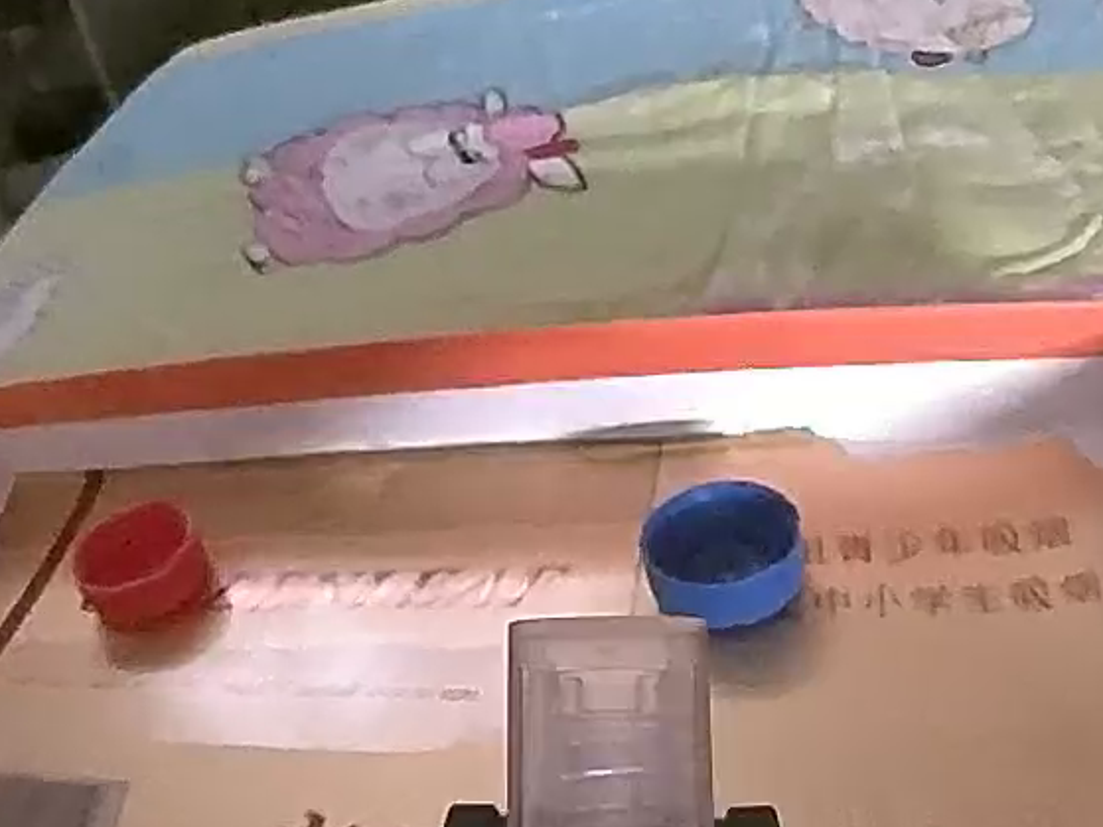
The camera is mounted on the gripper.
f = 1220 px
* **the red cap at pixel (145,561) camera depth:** 26.0cm
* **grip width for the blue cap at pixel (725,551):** 3.0cm
